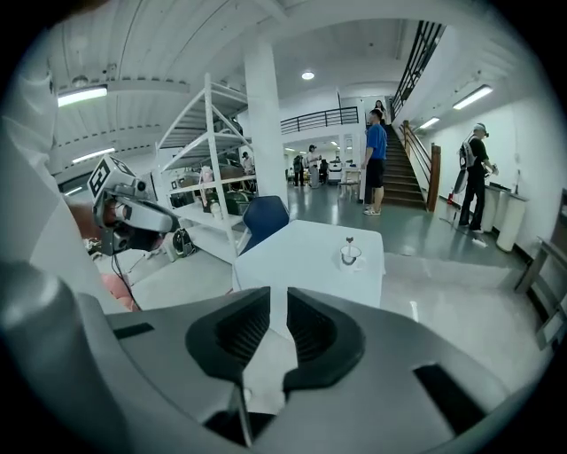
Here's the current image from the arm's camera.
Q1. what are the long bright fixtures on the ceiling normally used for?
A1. lighting up the room

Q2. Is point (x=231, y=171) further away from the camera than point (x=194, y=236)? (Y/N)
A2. N

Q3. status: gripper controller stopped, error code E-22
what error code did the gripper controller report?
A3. E-22

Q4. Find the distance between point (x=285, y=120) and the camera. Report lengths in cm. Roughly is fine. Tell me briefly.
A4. 606 cm from the camera.

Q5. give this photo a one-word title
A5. workspace

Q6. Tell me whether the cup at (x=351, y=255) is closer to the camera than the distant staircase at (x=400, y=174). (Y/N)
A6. Y

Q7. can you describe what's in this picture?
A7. a wide-angle view from a gripper with dark jaws, looking at a white table in a large indoor space with a few people standing around and stairs at the back.

